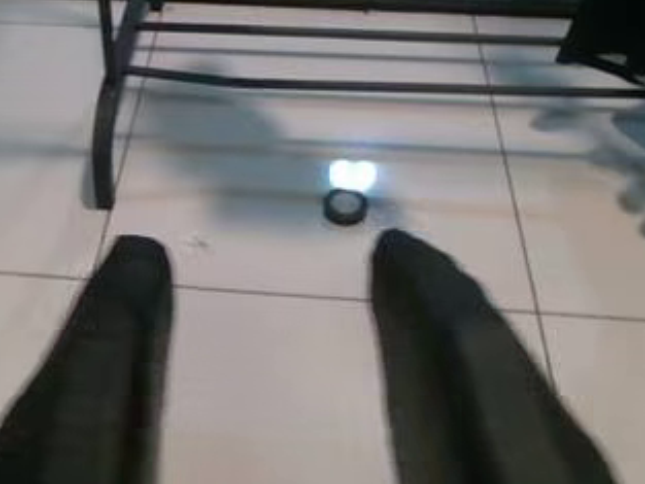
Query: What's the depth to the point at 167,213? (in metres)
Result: 1.11 m
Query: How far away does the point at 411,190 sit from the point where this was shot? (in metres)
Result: 1.17 m
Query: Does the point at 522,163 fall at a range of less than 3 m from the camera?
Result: yes
